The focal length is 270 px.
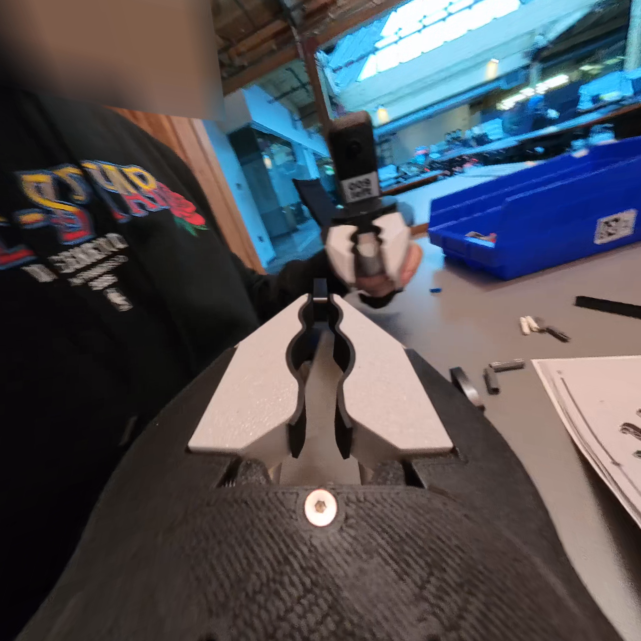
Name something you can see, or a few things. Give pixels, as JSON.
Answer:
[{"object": "wood-panelled wall", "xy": [211, 194]}]

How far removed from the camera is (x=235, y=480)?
0.197 feet

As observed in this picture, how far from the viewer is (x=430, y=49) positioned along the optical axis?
16.337 ft

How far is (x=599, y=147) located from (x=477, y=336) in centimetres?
46.1

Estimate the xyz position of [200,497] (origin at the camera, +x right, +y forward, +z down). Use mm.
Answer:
(-23, 51, 33)

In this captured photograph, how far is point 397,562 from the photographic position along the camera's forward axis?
0.142ft

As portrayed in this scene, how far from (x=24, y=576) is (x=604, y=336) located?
395mm

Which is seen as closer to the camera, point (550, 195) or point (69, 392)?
point (69, 392)

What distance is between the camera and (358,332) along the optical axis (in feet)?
0.336

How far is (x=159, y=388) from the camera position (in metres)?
0.194

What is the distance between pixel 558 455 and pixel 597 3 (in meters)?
7.485

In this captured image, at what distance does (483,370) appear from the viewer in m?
0.225

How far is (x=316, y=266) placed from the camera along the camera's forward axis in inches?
14.56

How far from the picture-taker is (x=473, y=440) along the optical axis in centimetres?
6.5

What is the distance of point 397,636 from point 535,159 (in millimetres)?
4539

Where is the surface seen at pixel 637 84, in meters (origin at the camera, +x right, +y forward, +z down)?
(4.326, 3.666, -3.211)

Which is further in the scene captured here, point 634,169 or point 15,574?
point 634,169

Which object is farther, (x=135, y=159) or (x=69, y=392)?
(x=135, y=159)
